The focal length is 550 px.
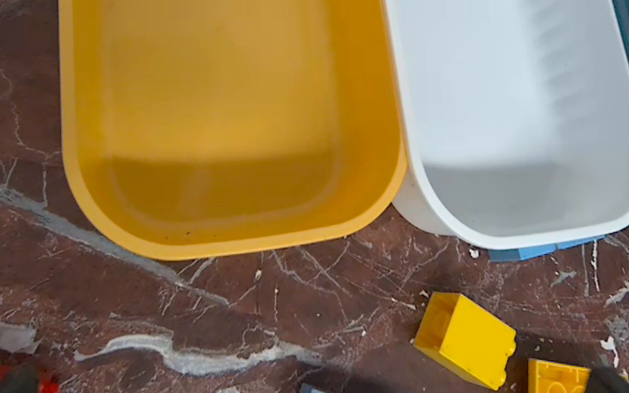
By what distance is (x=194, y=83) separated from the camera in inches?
12.26

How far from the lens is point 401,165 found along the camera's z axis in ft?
0.905

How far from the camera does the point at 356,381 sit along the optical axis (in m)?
0.328

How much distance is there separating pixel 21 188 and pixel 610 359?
36.8 centimetres

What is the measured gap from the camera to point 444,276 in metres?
0.351

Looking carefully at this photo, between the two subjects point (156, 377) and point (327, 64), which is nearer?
point (156, 377)

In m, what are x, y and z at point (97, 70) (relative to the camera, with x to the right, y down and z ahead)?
(-0.117, -0.065, 0.288)

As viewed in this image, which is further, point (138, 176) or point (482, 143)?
point (482, 143)

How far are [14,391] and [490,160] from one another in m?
0.321

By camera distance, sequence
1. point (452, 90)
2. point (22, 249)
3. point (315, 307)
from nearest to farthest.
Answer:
point (22, 249) < point (315, 307) < point (452, 90)

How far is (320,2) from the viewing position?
337mm

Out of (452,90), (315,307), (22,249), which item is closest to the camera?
(22,249)

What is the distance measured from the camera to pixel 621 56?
0.330 m

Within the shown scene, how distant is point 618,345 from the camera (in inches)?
15.01

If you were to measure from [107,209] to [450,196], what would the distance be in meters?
0.204

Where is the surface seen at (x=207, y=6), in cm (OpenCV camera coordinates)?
(-6.5, -10.8, 31.8)

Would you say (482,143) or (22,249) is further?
(482,143)

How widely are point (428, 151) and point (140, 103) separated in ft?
0.583

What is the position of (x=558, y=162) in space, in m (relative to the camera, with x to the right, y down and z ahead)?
(0.164, -0.024, 0.373)

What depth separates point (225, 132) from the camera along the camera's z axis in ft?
1.029

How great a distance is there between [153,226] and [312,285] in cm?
9.4

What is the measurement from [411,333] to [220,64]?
0.185 m

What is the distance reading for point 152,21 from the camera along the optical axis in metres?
0.307
